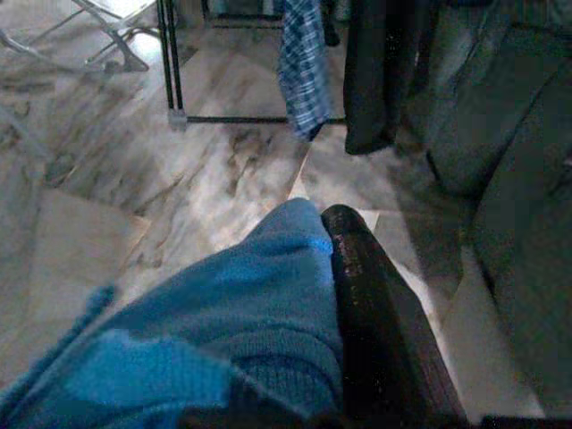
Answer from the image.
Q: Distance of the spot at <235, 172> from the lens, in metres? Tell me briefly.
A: From the lens, the spot at <235, 172> is about 1.048 m away.
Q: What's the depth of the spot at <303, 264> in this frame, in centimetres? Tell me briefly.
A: The range from the camera to the spot at <303, 264> is 7.2 cm.
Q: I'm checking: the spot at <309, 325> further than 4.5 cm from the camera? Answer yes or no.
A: Yes
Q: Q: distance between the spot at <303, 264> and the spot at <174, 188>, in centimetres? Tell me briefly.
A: The straight-line distance between the spot at <303, 264> and the spot at <174, 188> is 98.4 cm.
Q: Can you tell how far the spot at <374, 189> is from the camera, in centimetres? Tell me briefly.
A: The spot at <374, 189> has a depth from the camera of 103.8 cm.
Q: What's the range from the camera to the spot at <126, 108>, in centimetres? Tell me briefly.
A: The spot at <126, 108> sits 121.2 cm from the camera.
